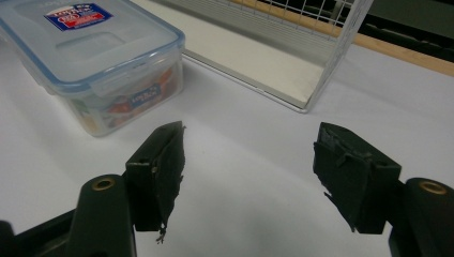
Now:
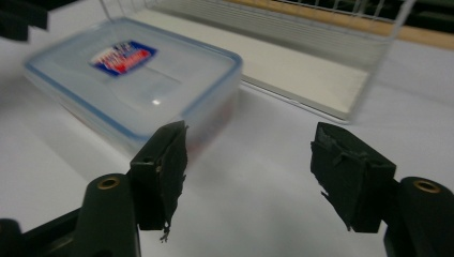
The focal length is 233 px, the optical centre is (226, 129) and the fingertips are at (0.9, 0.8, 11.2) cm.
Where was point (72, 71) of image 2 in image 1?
[26, 21]
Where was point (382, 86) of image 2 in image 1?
[338, 83]
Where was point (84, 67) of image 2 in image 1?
[38, 18]
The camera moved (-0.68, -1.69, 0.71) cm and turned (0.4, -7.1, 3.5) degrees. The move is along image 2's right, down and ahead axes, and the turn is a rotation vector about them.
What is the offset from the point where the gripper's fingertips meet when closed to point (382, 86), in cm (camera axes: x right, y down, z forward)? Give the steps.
In image 1: (338, 83)
Lens distortion: small
Corrected for the turn = (338, 83) rotated by (-0.4, 7.1, -3.5) degrees = (372, 73)
Disparity in y = 73 − 86 = -13 px
Pixels from centre = 73 − 129 = -56 px
Depth = (focal length × move down − pixels from centre × move ahead) / disparity = (233 × (-1.69) − (-56) × 0.71) / (-13) = (-393.77 − (-39.76)) / (-13) = -354.01 / (-13) = 27.2 cm
Right of the camera ≈ 18.5 cm
Down from the camera ≈ -5.1 cm
Offset = (right, down, depth) − fingertips = (18.5, -5.1, 27.2) − (0.9, 0.8, 11.2) = (17.6, -5.9, 16.0) cm
Would closing now pinch that exact spot? no
